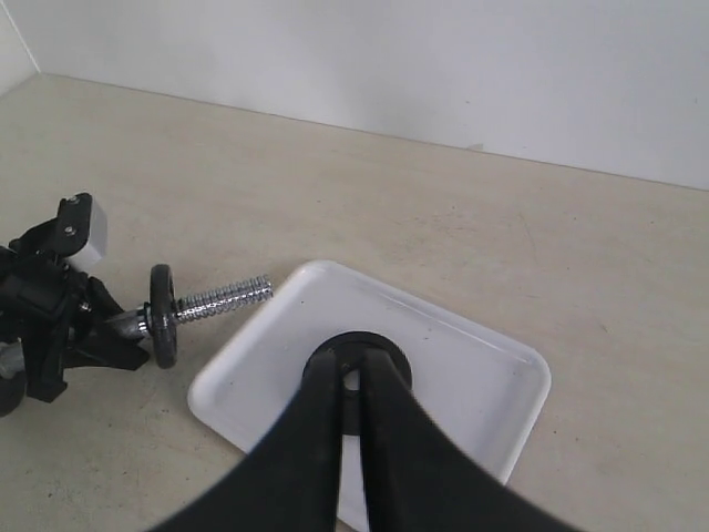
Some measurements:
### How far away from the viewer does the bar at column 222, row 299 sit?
49.4 centimetres

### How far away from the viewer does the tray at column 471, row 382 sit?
45.6 centimetres

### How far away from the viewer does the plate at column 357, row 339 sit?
48.5 centimetres

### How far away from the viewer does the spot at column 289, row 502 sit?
6.5 centimetres

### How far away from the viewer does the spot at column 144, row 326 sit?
43.6 centimetres

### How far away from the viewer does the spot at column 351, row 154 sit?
72.0 centimetres

